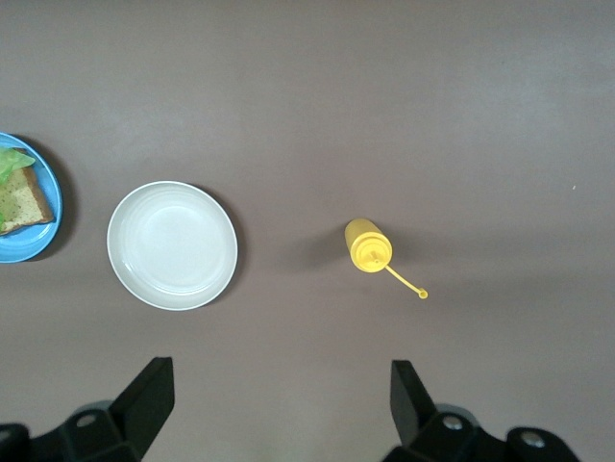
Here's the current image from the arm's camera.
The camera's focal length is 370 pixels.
The distance between the camera and the spot at x=545, y=372 comes out to 58.8 cm.
The camera sees the spot at x=381, y=176 at a depth of 54.5 cm.
The depth of the spot at x=503, y=358 is 58.7 cm.
A straight line from the spot at x=503, y=358 to the spot at x=73, y=87 would be 77.7 cm long.
Straight-line distance, the spot at x=545, y=372 to the spot at x=366, y=251: 40.6 cm.
